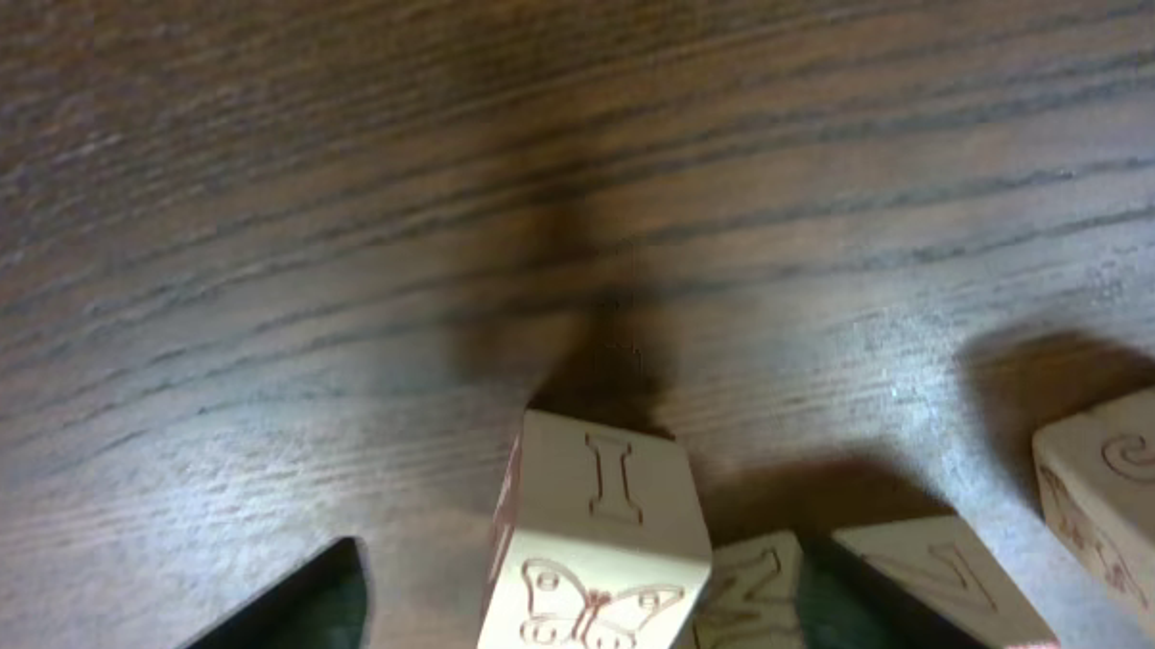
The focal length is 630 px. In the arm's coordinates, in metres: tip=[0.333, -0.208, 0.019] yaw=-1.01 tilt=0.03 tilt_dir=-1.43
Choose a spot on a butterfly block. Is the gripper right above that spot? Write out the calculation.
Butterfly block: at (599, 536)
Going straight down, the gripper lands at: (581, 567)
Offset right in the picture ≈ 0.002 m
Offset up in the picture ≈ 0.007 m
Picture right, in the arm's axes = (cos(yaw), sin(yaw)) = (cos(-1.01), sin(-1.01)) = (0.532, -0.847)
Picture up, in the arm's axes = (-sin(yaw), cos(yaw)) = (0.847, 0.532)
Move = offset right × picture right + offset up × picture up = 0.002 × (0.532, -0.847) + 0.007 × (0.847, 0.532) = (0.007, 0.002) m
Target = tip + move = (0.333, -0.208) + (0.007, 0.002) = (0.340, -0.206) m
Distance to move = √(0.007² + 0.002²) = 0.007 m
Lined up (within 0.02 m)? 0.007 < 0.02, so yes
